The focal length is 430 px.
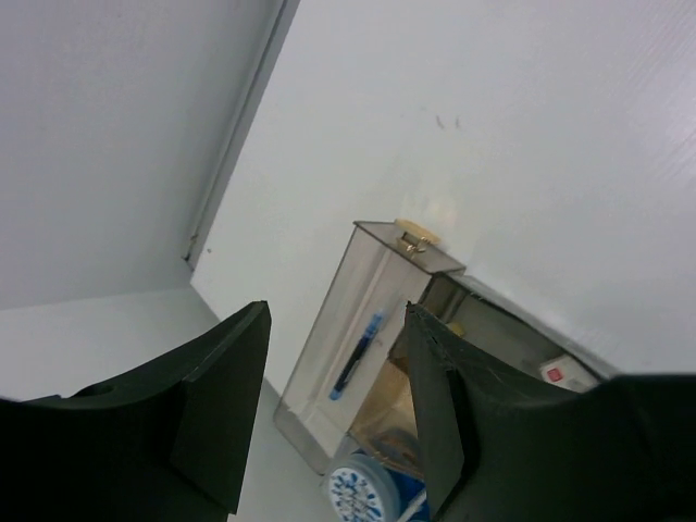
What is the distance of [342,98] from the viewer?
42.0 centimetres

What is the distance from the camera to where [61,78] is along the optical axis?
41.2 cm

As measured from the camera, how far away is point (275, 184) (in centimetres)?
48.5

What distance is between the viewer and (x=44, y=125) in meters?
0.426

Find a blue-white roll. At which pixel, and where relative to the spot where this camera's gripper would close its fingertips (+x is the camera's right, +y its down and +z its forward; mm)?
[357,495], offset (11, 171, 193)

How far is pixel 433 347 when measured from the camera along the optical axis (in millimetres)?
103

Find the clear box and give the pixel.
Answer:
(348, 283)

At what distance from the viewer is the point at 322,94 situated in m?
0.435

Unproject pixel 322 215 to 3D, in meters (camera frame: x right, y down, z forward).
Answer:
(-0.031, -0.047, 0.445)

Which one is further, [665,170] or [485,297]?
[485,297]

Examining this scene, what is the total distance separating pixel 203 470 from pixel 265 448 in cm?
47.8

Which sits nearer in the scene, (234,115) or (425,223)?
(425,223)

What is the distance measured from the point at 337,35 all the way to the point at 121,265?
0.422 metres

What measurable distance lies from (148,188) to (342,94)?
0.969 ft

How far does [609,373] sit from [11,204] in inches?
22.79

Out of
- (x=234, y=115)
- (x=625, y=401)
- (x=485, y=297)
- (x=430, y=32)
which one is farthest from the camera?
(x=234, y=115)

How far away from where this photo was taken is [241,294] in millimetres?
530

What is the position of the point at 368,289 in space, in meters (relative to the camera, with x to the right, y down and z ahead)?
(0.016, 0.028, 0.415)

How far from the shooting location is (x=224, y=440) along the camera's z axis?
0.333 ft
